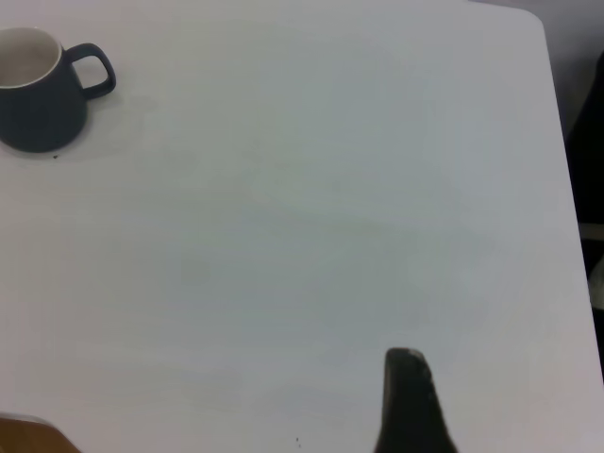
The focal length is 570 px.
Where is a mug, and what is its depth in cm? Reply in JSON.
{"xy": [42, 90], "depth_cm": 49.2}
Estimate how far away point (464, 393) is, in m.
0.475
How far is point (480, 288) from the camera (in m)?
0.524
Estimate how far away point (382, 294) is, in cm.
51.3
